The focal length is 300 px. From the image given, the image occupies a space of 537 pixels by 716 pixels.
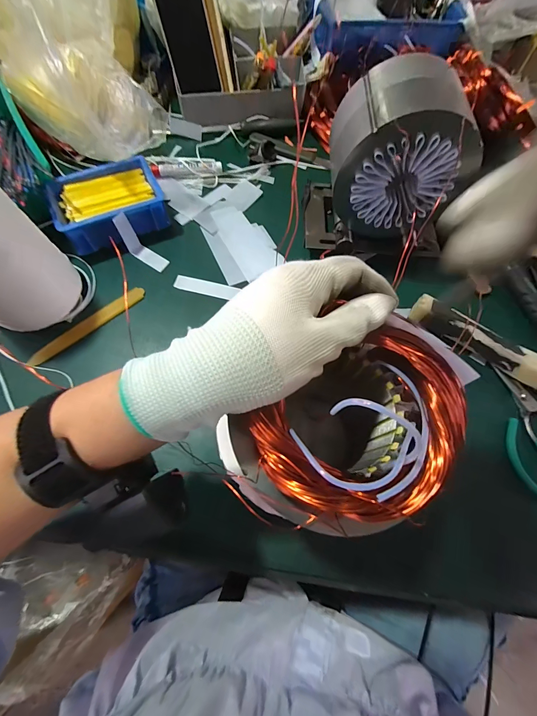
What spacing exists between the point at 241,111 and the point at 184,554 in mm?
670

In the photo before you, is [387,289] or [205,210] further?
[205,210]

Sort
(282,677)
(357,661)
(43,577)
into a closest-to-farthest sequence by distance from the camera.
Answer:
(282,677)
(357,661)
(43,577)

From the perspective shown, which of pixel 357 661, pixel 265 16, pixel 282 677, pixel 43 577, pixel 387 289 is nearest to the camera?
pixel 387 289

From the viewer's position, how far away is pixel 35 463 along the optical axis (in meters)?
0.161

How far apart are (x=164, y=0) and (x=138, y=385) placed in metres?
0.622

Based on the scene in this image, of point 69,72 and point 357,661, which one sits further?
point 69,72

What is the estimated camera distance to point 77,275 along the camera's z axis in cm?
41.3

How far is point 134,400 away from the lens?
0.152 meters

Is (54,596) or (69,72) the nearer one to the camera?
(69,72)

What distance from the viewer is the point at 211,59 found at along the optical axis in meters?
0.490

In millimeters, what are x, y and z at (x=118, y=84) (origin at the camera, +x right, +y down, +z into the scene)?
(-185, -336, 375)

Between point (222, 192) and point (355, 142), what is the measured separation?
253 millimetres

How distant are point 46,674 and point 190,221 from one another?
765 millimetres

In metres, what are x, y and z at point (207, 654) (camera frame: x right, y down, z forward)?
(-0.052, 0.251, 0.258)

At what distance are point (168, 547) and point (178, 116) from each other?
66.3 cm

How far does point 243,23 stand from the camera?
509 mm

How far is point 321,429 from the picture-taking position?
36.1cm

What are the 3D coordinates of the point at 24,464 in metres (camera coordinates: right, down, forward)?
(-0.131, 0.057, 0.163)

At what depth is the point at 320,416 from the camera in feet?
1.184

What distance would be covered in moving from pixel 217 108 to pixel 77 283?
388mm

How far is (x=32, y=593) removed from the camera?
2.116 ft

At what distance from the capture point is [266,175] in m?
0.522
